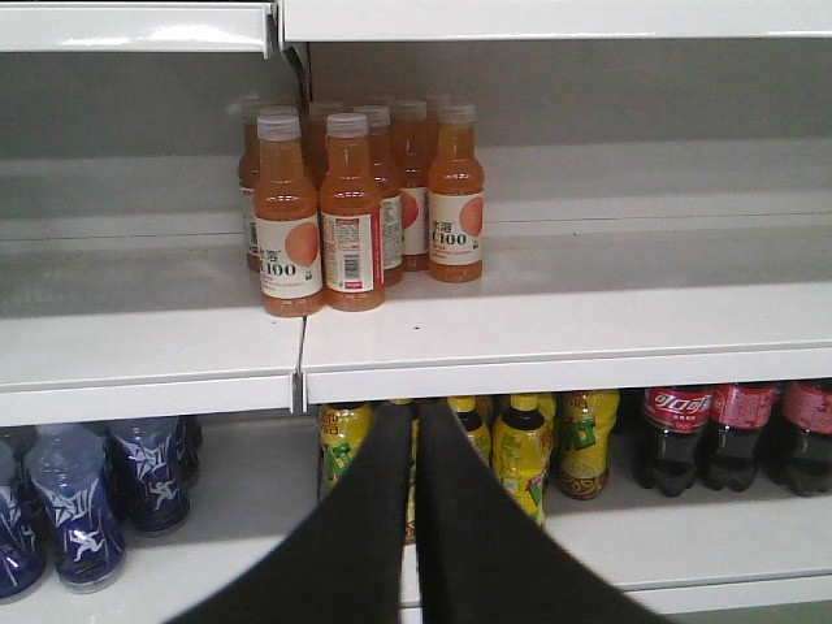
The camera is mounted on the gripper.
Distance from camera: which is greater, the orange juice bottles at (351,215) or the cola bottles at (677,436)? Farther: the cola bottles
